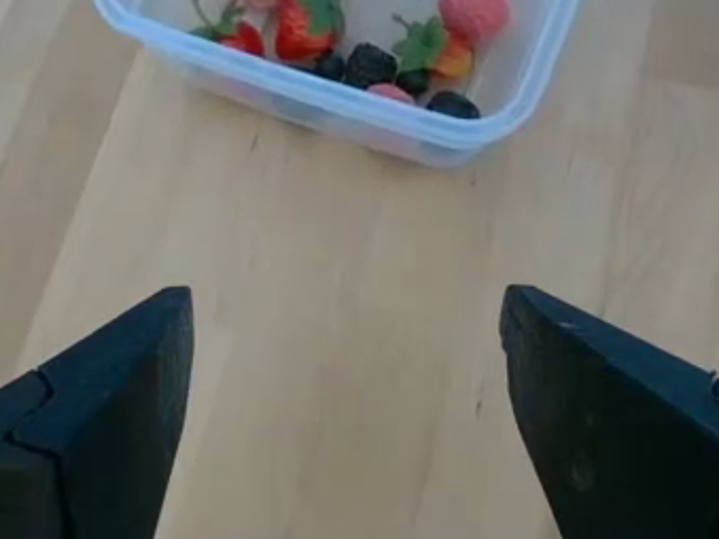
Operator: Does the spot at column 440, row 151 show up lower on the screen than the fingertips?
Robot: No.
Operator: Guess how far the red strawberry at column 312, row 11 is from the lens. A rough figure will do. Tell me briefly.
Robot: Somewhere near 0.32 m.
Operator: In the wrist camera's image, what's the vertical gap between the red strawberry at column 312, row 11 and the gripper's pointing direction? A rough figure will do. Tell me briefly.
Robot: Just 0.03 m up.
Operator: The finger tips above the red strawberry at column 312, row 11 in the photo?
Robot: No.
